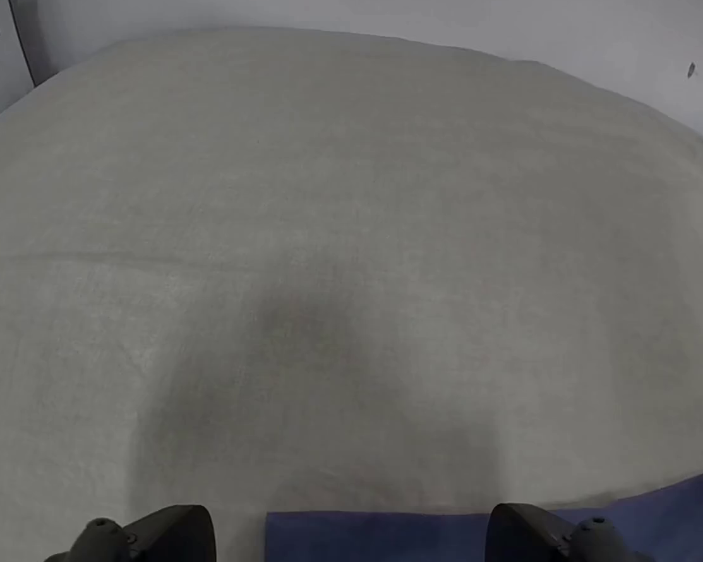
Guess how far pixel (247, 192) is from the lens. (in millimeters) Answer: 210 millimeters
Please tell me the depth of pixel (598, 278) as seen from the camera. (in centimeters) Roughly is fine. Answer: 19 centimeters
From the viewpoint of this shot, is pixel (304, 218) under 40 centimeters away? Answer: Yes
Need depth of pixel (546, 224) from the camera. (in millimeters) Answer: 221 millimeters
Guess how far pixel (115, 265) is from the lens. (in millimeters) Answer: 168 millimeters
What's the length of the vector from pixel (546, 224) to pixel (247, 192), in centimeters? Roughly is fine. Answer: 19 centimeters
